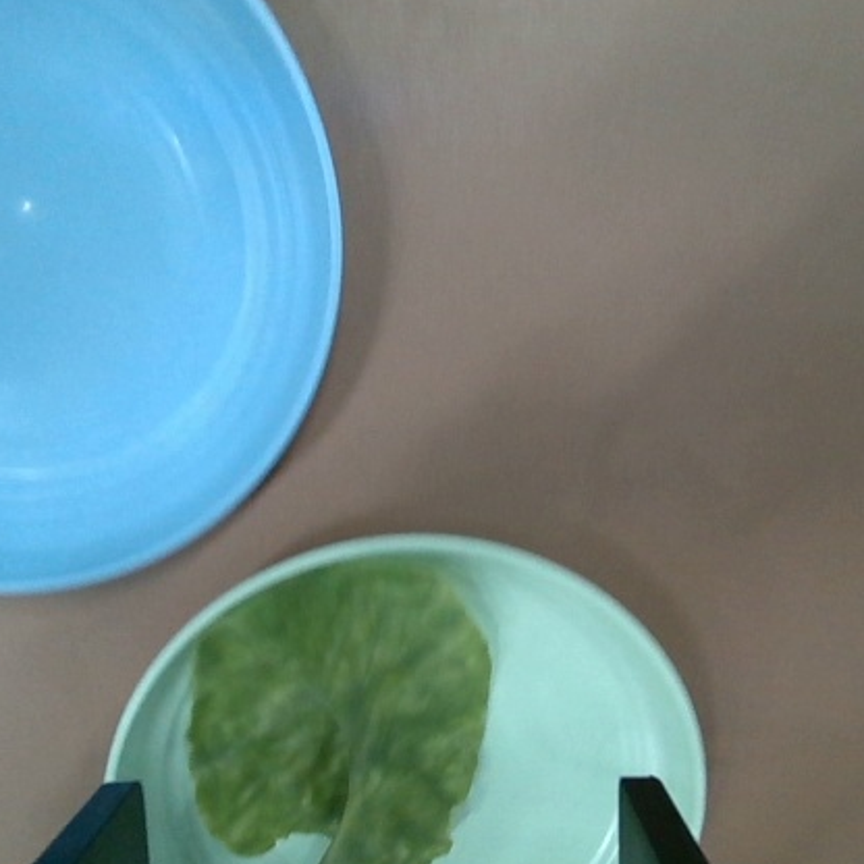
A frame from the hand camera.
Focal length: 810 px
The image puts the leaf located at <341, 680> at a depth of 27 cm.
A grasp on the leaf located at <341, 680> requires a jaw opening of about 11 cm.
